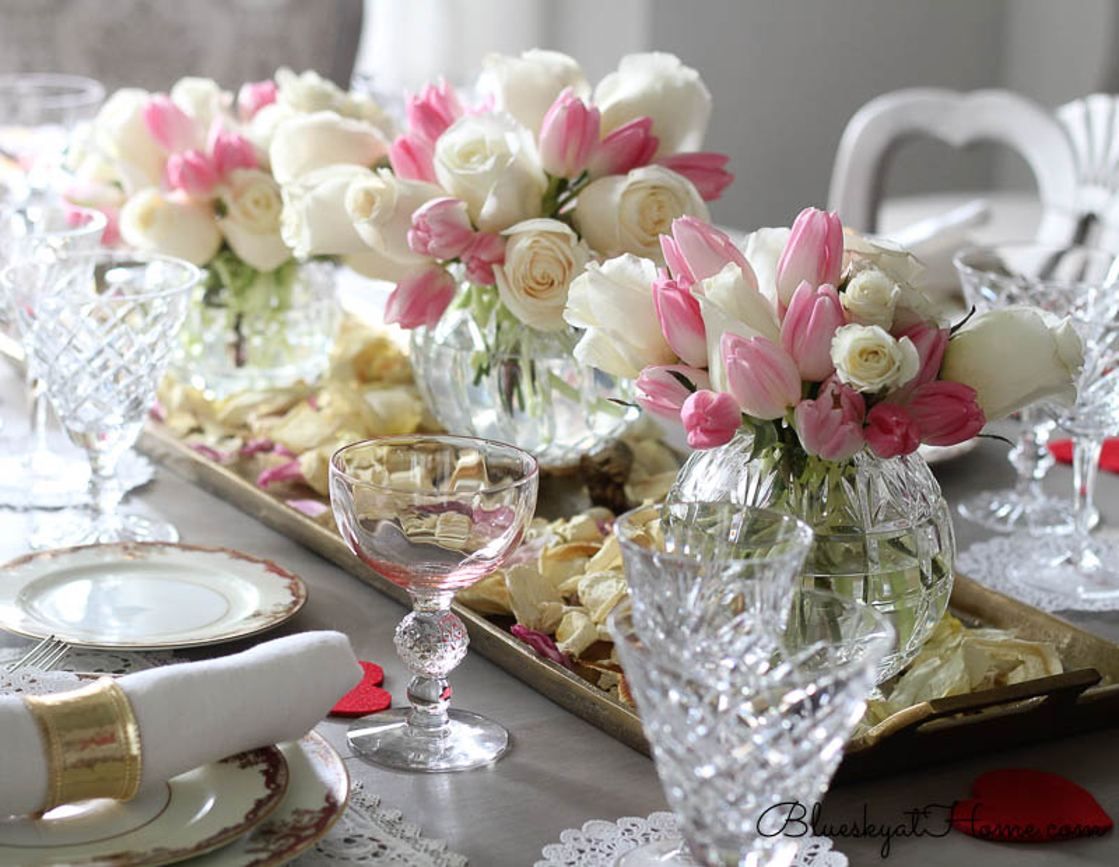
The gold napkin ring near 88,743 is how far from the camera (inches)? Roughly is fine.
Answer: Approx. 37 inches
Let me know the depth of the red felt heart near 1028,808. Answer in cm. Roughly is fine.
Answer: Approx. 102 centimeters
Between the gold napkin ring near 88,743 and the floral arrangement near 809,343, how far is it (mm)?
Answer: Approx. 350 millimeters
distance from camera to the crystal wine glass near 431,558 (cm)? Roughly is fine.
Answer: Approx. 106 centimeters
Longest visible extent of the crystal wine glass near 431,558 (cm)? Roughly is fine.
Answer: Approx. 15 centimeters
